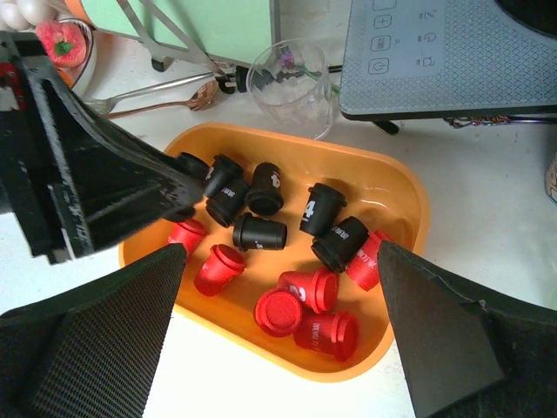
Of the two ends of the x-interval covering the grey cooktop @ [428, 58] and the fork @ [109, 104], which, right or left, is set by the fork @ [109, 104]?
Left
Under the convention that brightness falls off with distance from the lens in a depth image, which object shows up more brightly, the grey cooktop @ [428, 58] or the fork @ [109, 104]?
The grey cooktop
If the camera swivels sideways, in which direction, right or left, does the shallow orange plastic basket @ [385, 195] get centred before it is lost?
Right
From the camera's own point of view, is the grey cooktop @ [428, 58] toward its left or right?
Right
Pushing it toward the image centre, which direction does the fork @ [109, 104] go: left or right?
Right
